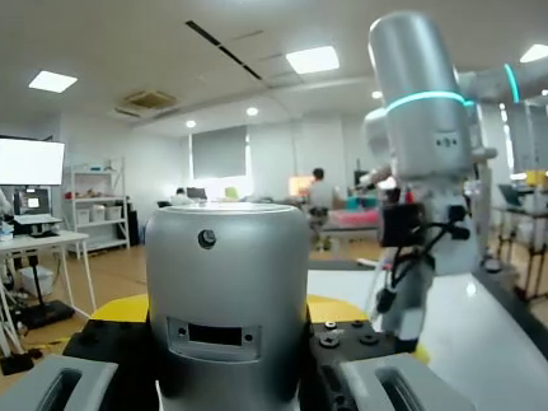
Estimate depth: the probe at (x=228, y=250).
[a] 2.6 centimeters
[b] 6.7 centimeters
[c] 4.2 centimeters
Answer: [b]
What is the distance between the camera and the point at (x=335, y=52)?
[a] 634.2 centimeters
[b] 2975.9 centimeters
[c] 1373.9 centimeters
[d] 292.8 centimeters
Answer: [d]
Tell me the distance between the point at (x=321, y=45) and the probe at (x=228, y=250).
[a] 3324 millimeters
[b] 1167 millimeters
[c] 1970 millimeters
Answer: [a]
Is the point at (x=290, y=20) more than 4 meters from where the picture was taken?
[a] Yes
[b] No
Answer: [b]
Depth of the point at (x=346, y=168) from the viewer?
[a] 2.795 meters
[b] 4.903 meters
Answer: [b]
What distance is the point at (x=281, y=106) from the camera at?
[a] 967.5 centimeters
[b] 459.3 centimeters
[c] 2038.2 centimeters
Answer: [b]
